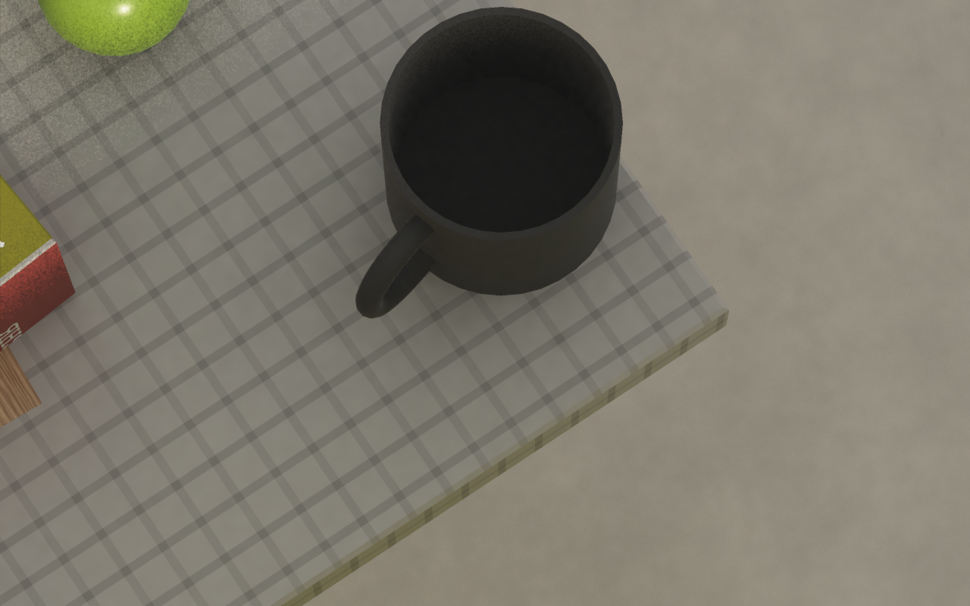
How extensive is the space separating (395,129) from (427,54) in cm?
3.9

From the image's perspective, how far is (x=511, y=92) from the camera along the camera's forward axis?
5.666 ft

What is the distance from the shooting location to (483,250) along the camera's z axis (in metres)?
1.647

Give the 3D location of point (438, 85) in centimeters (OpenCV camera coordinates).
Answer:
(-1.8, -8.3, 171.2)

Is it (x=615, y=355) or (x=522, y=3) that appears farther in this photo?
(x=522, y=3)

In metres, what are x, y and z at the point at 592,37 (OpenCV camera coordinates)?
(0.059, -0.147, 2.487)

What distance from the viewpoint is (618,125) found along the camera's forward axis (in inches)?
64.63

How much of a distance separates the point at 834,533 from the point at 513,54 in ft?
2.539

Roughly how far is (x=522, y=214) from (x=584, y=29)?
782mm

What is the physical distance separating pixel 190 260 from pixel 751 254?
0.785m

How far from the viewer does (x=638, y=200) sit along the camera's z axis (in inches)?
67.75

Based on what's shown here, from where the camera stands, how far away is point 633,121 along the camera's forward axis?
8.121ft

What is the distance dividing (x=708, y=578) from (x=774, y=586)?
3.6 cm

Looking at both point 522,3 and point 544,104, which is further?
point 522,3

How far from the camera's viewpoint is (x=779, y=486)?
2.426 meters

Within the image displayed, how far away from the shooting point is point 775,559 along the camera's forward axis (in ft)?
7.928

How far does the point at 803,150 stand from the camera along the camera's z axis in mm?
2471

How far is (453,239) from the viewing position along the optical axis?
1.645 meters

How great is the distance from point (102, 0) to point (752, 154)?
2.744ft

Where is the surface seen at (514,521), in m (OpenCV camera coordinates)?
(0.016, 0.118, 2.422)
